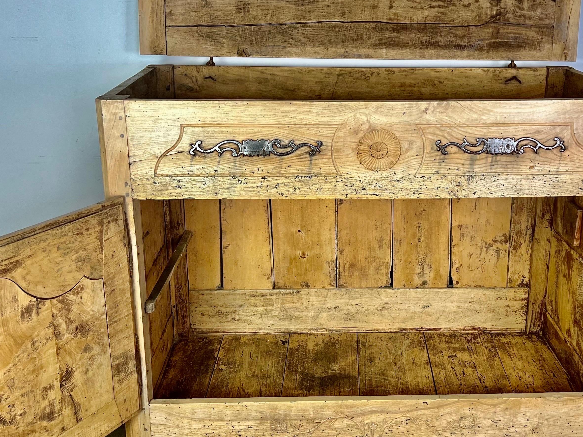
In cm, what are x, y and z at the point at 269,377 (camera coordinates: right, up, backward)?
(-6, -44, -184)

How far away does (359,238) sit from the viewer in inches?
81.4

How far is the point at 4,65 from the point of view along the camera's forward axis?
6.73 ft

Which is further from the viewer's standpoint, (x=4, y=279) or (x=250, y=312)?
(x=250, y=312)

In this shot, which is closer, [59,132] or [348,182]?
[348,182]

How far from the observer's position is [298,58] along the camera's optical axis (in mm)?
1980

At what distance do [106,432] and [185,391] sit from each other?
28 centimetres

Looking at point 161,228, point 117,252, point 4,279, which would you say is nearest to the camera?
point 4,279

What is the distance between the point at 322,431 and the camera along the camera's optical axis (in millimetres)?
1627

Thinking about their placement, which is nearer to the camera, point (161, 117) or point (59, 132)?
point (161, 117)

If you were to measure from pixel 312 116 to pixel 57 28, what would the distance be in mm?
1026

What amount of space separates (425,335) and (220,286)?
2.22 feet

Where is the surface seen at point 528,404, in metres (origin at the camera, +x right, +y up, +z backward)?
(0.59, -0.46, -1.59)

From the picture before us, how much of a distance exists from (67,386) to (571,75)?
5.22 feet

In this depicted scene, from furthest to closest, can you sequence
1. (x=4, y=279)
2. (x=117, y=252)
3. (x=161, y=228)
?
(x=161, y=228) > (x=117, y=252) > (x=4, y=279)

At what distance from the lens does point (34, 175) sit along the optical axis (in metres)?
2.15

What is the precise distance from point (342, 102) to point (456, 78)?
71 cm

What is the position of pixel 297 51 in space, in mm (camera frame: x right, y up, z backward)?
(19, 500, -1940)

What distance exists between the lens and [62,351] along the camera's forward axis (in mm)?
1382

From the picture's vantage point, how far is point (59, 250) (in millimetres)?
1333

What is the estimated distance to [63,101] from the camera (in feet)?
6.82

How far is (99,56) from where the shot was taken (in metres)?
2.03

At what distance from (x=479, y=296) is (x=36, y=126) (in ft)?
4.94
